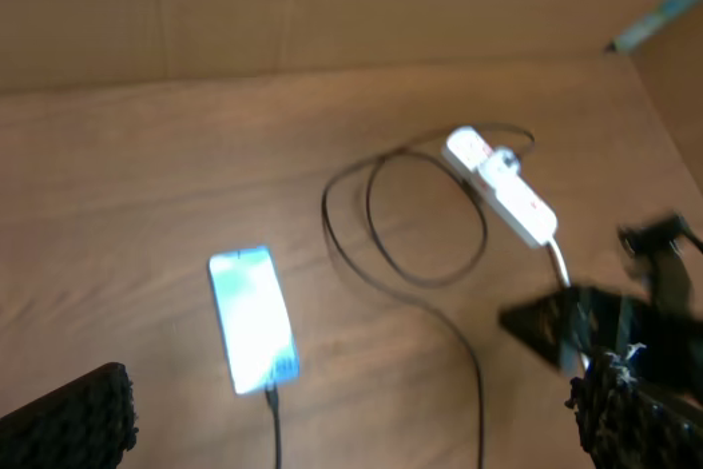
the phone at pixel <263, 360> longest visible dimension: 158 millimetres.
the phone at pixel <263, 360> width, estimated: 74 millimetres.
